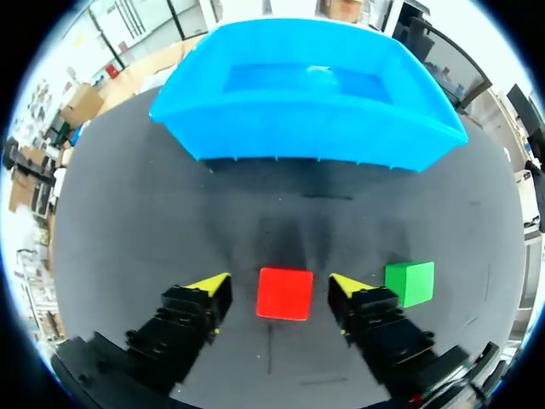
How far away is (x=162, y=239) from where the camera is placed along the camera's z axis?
0.128 metres

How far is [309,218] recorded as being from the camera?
0.132 metres

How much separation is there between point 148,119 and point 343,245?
0.874ft

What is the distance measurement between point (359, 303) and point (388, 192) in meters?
0.108

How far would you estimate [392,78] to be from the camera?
5.70 inches

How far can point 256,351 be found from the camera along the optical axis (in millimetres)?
106

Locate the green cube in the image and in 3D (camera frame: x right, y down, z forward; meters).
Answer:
(410, 284), at (0.088, 0.051, 0.090)

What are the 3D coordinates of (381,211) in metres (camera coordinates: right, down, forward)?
(0.083, 0.003, 0.132)

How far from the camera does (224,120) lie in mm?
95

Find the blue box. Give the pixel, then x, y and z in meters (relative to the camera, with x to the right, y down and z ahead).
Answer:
(306,119), at (0.015, -0.051, 0.094)

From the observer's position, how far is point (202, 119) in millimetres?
93

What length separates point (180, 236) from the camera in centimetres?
12.9

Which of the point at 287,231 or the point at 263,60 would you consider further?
the point at 263,60

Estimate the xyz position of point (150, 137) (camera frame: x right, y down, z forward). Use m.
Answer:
(-0.152, -0.083, 0.158)

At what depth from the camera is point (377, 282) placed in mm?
118

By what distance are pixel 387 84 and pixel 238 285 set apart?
0.917ft

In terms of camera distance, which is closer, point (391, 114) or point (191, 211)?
point (391, 114)

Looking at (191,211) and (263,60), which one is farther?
(263,60)

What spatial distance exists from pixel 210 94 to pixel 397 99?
209mm

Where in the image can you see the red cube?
(285, 292)
